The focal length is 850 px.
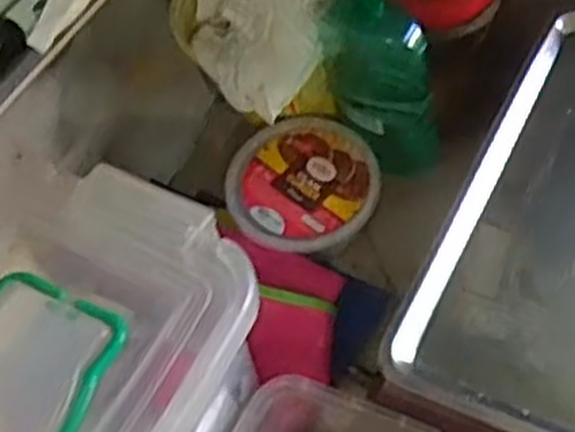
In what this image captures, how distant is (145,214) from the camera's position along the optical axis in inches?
20.85

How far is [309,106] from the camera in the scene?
2.283 feet

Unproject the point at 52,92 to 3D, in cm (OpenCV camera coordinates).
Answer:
(-16.6, -9.0, 65.0)

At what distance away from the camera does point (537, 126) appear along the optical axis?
582 millimetres

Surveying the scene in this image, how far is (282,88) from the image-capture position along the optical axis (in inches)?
24.73

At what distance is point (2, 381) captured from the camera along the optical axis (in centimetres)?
60.4

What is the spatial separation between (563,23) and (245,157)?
0.887ft

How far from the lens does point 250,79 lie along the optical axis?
24.76 inches

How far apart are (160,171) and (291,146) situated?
0.611ft

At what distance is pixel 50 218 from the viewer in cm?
53.4

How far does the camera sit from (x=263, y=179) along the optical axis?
67.7 centimetres

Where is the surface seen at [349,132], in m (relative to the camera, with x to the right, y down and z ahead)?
(0.051, -0.068, 0.686)

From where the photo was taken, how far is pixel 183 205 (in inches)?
20.82

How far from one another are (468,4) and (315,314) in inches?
9.61

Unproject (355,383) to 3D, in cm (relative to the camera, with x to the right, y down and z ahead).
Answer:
(5.0, 11.9, 62.0)

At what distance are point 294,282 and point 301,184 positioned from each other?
0.086 m
